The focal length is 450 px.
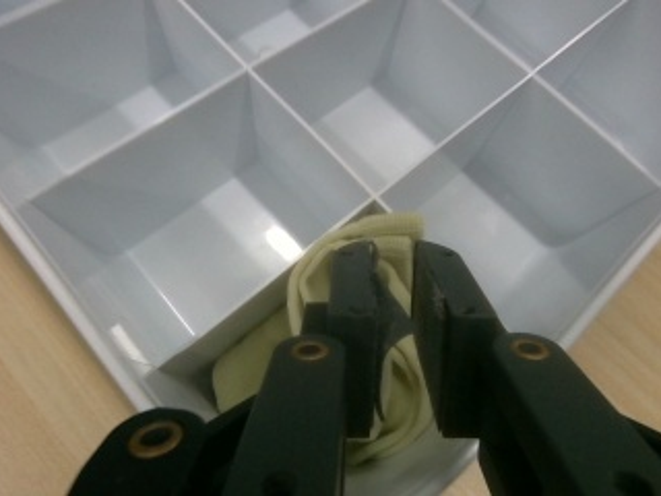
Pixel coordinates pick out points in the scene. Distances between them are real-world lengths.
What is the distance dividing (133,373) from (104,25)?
0.14m

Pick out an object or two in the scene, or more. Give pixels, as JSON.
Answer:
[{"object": "pale yellow cloth", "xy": [405, 383]}]

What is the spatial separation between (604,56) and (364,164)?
0.12 meters

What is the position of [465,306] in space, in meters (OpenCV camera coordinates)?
(0.023, 0.010, 0.077)

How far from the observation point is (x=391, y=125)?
0.21 meters

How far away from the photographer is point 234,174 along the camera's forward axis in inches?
7.56

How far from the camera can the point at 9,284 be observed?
0.17 metres

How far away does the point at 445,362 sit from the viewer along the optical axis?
0.08 metres

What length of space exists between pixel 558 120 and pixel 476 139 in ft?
0.10

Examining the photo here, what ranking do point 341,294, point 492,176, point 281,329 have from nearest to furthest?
point 341,294 → point 281,329 → point 492,176

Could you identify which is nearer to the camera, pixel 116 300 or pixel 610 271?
pixel 610 271

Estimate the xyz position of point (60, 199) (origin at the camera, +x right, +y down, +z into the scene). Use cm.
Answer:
(-8.1, -1.5, 13.8)

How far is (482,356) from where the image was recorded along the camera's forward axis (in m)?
0.07

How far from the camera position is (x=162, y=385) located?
101mm

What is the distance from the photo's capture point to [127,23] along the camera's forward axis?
6.94 inches

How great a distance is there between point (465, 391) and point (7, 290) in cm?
17.6

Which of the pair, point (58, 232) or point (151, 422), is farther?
point (58, 232)

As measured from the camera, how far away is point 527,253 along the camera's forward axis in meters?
0.19
